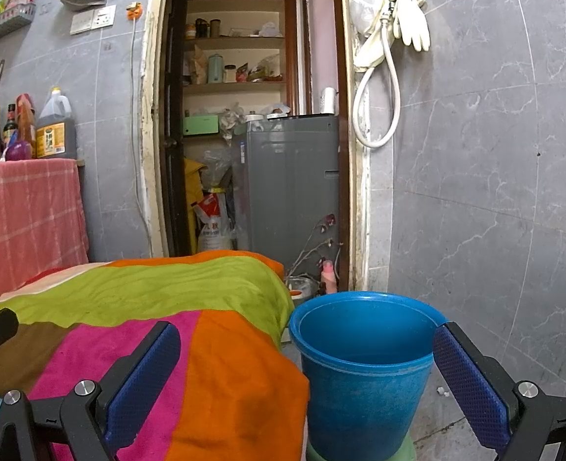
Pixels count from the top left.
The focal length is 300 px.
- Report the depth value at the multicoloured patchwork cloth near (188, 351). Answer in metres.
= 0.261
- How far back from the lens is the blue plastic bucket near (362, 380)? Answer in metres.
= 0.358
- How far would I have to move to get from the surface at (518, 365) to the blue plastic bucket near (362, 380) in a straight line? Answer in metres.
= 0.477
